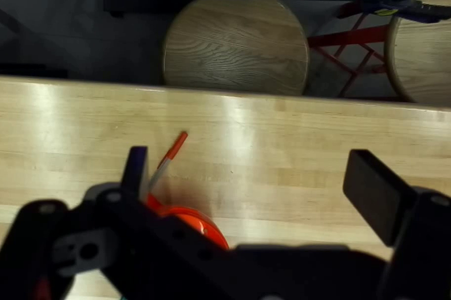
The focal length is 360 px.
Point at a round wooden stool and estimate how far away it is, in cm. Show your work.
Location: (235, 44)
Edges: (166, 38), (307, 49)
Size in pixels = √((307 − 166)² + (49 − 38)²) = 141 px
Physical size ≈ 31.5 cm
Distance from the camera = focal length × physical size / size in pixels = 360 × 31.5 / 141 = 80.4 cm
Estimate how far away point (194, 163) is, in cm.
51.6
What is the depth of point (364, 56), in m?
1.46
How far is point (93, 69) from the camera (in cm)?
144.7
